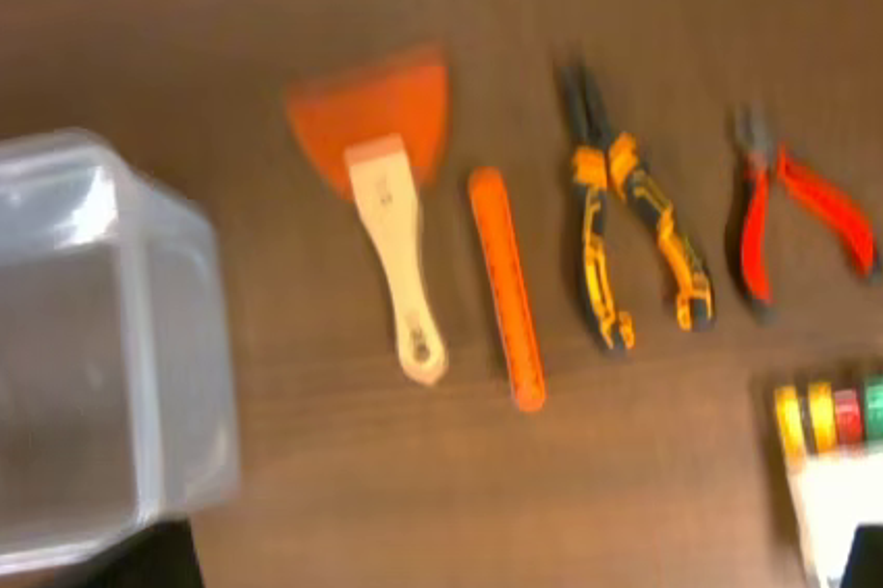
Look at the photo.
Is the separation between the wooden handle at (379, 158) and the tool tip below 0.7 meters? Answer in JSON. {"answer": true}
